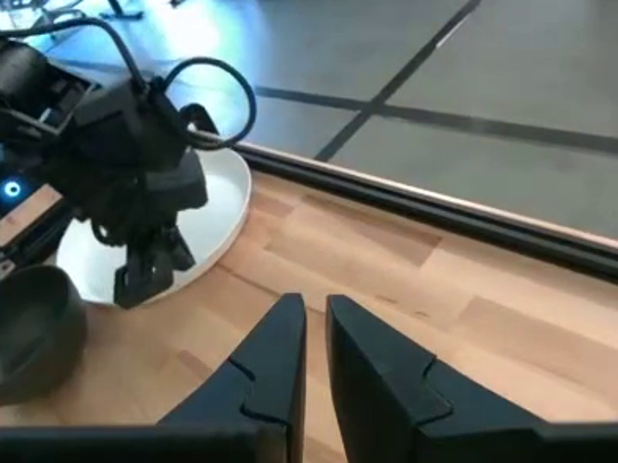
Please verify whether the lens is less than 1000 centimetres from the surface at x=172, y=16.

Yep.

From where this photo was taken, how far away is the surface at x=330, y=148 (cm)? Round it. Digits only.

211

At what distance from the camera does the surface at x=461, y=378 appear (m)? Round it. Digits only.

0.07

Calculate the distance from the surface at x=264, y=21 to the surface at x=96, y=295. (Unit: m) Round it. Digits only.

3.15

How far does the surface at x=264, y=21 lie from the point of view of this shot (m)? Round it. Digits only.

3.36

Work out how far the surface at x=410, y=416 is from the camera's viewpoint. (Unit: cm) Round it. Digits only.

6

